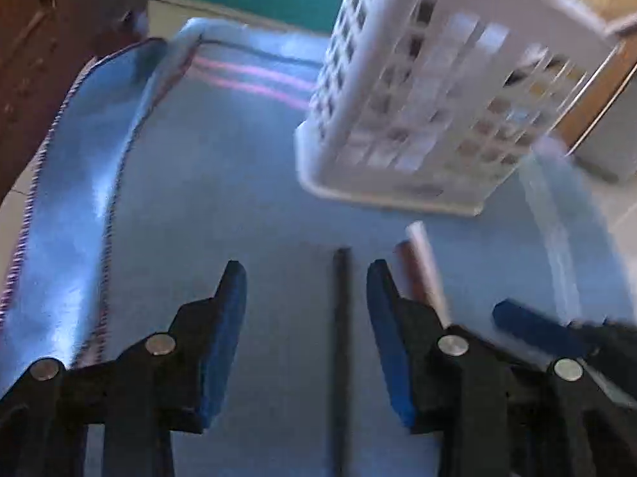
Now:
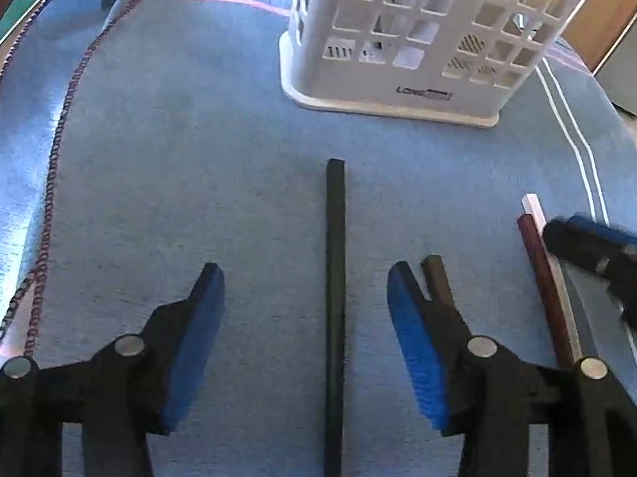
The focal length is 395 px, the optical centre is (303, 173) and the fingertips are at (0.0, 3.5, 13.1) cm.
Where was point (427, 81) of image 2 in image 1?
[423, 179]
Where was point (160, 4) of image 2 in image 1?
[193, 89]
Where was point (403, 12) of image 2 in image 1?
[410, 126]
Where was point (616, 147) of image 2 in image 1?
[584, 229]
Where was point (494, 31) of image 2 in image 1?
[485, 140]
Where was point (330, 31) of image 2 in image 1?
[347, 140]
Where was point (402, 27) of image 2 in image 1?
[407, 138]
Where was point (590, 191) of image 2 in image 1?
[555, 274]
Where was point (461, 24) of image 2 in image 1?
[457, 135]
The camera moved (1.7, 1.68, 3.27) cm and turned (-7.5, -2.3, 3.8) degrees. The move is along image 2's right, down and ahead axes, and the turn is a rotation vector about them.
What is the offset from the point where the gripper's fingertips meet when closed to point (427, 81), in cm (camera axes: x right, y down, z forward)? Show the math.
Same point in image 1: (423, 179)
Lens distortion: too large to triangulate
Depth ≈ 19.3 cm
Right of the camera ≈ 6.4 cm
Down from the camera ≈ -4.8 cm
From the fingertips = (right, down, depth) - fingertips = (6.4, -4.8, 19.3) - (0.0, 3.5, 13.1) = (6.4, -8.3, 6.2) cm
Is that point where the fingertips would close? no
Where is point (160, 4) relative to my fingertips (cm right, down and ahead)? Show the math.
Same point in image 1: (193, 89)
Lens distortion: too large to triangulate
Depth ≈ 20.4 cm
Right of the camera ≈ -8.3 cm
Down from the camera ≈ -9.8 cm
From the fingertips = (right, down, depth) - fingertips = (-8.3, -9.8, 20.4) - (0.0, 3.5, 13.1) = (-8.3, -13.3, 7.3) cm
Is that point where the fingertips would close? no
